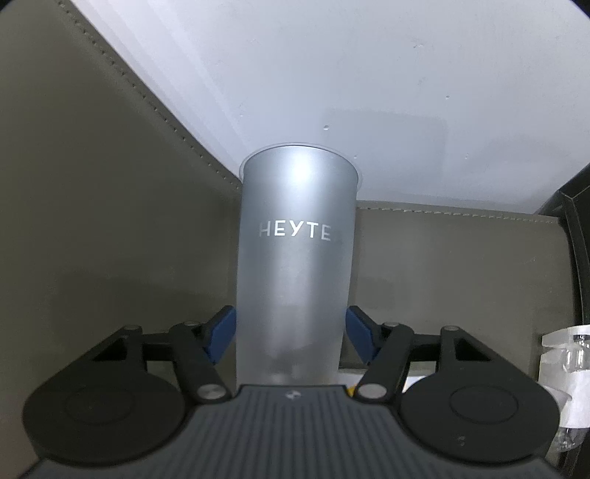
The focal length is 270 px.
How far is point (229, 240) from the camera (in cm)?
19.1
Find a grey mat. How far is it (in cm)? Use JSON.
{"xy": [92, 240], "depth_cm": 9.5}
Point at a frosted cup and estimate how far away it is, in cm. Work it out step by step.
Location: (295, 258)
Edge pixels: (237, 263), (351, 267)
Apparent span = sqrt((351 - 237)^2 + (267 - 263)^2) = 114 px
Actual span ≈ 5.7 cm
Depth = focal length * actual span / apparent span = 270 * 5.7 / 114 = 13.5 cm
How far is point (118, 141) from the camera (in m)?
0.106
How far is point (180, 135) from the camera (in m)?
0.149
